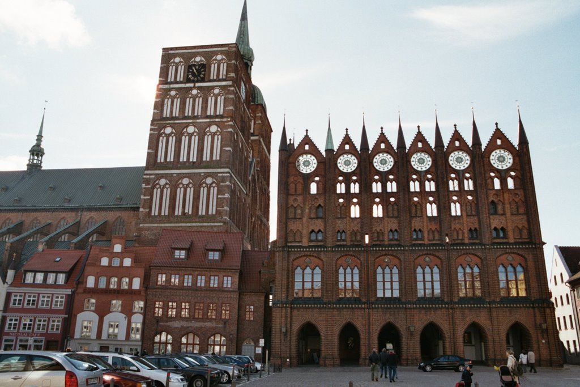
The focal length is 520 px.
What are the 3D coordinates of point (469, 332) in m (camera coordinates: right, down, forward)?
(16.52, 12.75, 47.91)

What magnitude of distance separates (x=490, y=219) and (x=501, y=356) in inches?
464

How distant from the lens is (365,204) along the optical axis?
48.3 metres

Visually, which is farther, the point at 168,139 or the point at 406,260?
the point at 168,139

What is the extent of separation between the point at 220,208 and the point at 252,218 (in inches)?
598

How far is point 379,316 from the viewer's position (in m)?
45.6

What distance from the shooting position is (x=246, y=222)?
243 ft

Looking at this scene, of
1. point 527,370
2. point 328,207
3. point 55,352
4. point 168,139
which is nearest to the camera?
point 55,352

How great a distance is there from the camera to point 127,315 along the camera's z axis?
4956cm

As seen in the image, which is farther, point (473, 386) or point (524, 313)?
point (524, 313)

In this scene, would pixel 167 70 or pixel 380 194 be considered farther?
pixel 167 70

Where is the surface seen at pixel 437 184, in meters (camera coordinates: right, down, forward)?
(13.73, -0.84, 48.50)

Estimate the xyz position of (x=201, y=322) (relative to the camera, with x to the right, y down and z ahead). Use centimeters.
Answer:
(-837, 1220, 4925)

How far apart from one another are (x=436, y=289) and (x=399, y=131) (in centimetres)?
1554

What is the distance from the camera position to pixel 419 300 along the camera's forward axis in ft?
151

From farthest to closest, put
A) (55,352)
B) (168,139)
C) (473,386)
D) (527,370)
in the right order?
(168,139) > (527,370) > (473,386) > (55,352)

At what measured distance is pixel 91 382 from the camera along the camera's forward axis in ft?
46.5

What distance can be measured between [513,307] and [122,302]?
3557cm

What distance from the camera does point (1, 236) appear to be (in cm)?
6869

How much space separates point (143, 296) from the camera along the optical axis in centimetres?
5000

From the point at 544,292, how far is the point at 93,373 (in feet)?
133

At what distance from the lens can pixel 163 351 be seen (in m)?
48.5

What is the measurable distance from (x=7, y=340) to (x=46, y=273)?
697 centimetres
